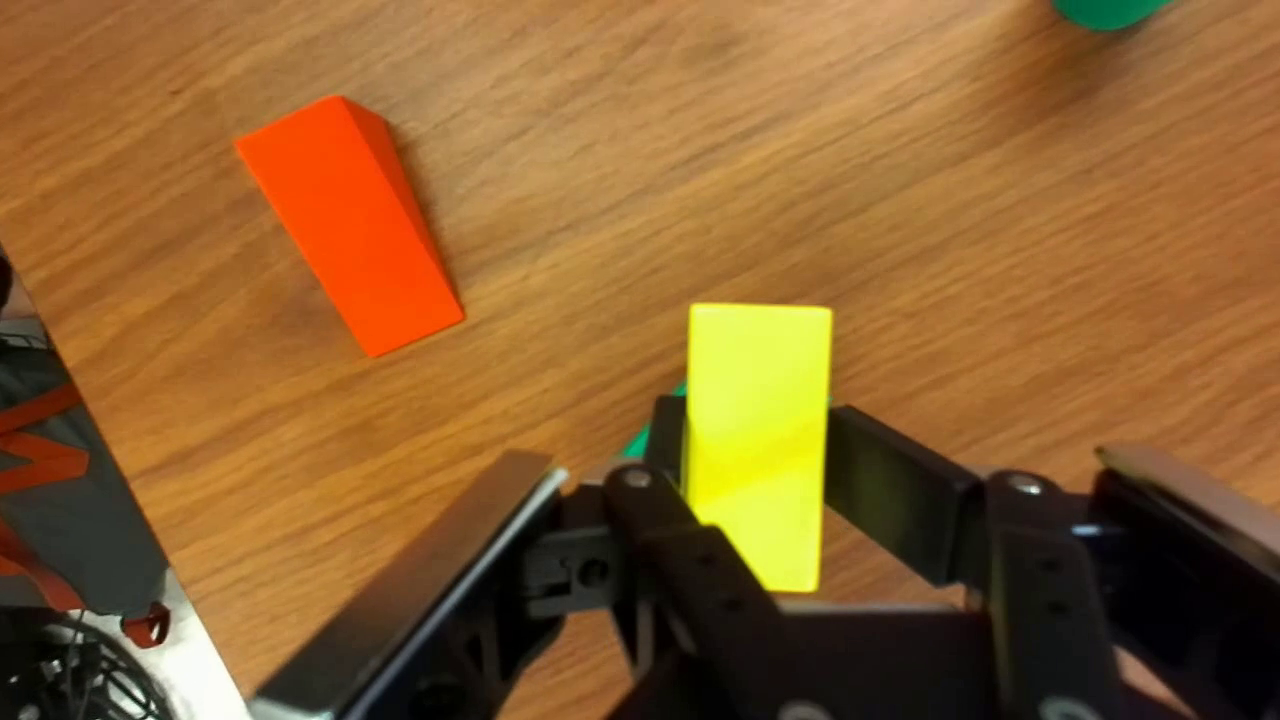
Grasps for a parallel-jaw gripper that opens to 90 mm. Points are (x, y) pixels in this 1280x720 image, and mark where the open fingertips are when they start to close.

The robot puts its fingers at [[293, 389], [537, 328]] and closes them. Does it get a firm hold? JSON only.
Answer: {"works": false, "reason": "slips"}

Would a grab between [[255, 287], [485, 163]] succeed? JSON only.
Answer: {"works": true}

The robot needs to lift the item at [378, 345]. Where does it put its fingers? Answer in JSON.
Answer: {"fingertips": [[289, 275], [459, 198]]}

